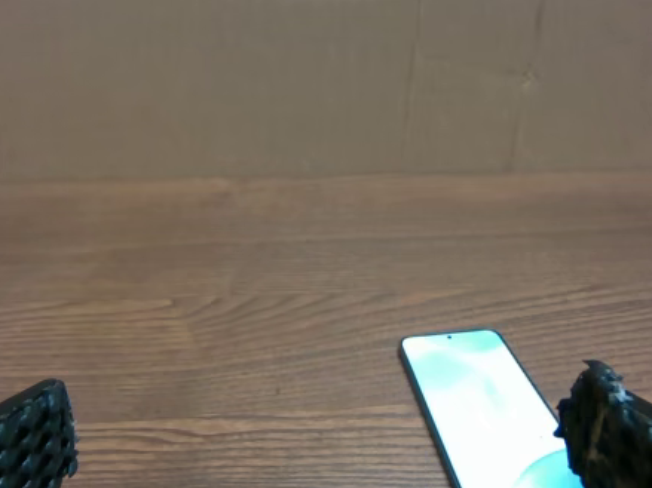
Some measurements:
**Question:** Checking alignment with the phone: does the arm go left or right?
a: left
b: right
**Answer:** b

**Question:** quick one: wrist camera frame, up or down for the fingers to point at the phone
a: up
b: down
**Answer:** b

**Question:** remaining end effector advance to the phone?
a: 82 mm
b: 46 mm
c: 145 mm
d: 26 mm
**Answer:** c

